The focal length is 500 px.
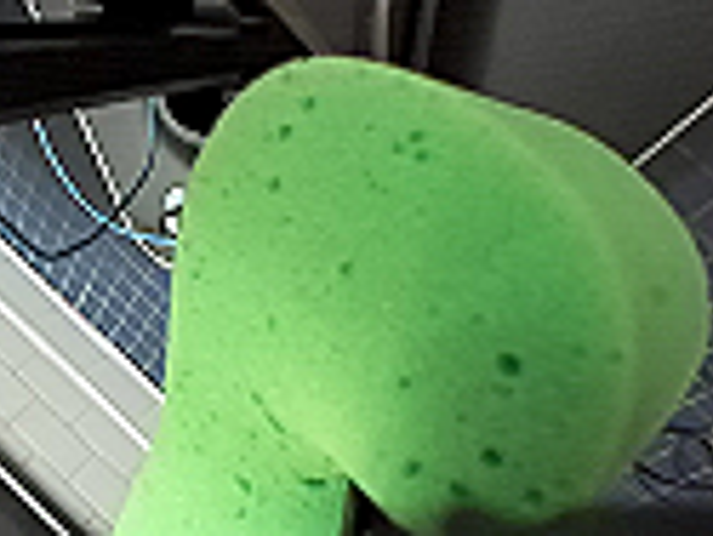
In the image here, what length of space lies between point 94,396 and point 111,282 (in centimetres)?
24.7

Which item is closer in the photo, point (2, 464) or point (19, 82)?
point (19, 82)

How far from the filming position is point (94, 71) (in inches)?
6.05

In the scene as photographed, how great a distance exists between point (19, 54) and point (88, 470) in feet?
3.282

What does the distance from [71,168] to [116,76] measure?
0.408 meters

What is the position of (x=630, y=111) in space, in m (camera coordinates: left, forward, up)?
(-0.173, 0.337, 0.100)

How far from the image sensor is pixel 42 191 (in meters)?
0.859

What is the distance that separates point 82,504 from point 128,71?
0.972 meters

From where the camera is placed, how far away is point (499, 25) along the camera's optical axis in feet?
1.128

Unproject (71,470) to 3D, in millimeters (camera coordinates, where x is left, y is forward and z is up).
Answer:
(545, 896, -388)

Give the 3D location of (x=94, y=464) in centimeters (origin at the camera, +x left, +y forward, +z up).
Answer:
(51.5, 92.5, -38.7)

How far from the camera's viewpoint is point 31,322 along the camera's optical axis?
100.6cm

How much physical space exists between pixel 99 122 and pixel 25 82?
0.387m

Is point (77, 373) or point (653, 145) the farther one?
point (77, 373)

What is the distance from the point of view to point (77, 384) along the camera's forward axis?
3.259 ft

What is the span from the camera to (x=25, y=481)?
2.756 feet

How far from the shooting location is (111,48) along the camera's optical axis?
161mm

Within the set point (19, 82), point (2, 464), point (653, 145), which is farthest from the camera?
point (2, 464)

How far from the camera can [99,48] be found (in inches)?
6.16

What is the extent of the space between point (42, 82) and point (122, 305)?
967mm

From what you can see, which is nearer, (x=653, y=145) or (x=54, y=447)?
(x=653, y=145)

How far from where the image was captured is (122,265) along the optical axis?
3.142 feet

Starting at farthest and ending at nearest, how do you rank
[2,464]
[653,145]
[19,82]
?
[2,464] > [653,145] > [19,82]
